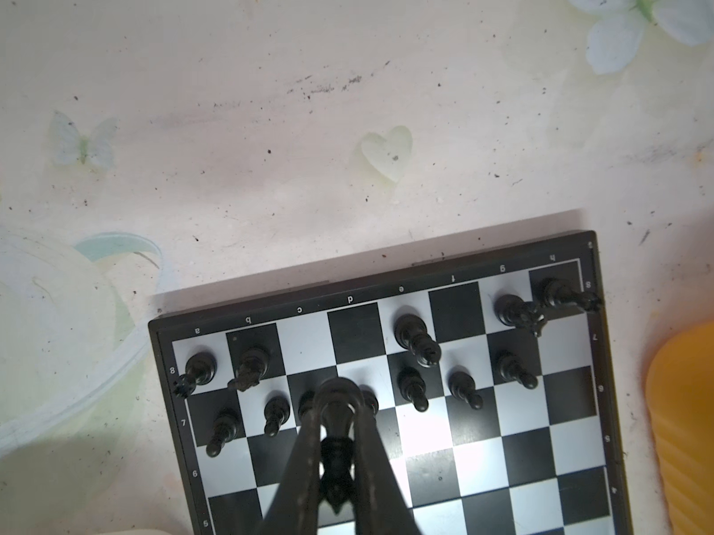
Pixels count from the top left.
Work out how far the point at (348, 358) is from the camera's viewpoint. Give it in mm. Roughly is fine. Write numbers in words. one hundred eighty-eight millimetres
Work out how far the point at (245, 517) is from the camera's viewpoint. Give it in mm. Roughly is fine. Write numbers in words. one hundred ninety-two millimetres
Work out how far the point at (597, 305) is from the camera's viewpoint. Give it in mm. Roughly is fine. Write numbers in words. one hundred seventy-one millimetres
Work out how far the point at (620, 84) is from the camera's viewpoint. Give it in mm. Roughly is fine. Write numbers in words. two hundred five millimetres
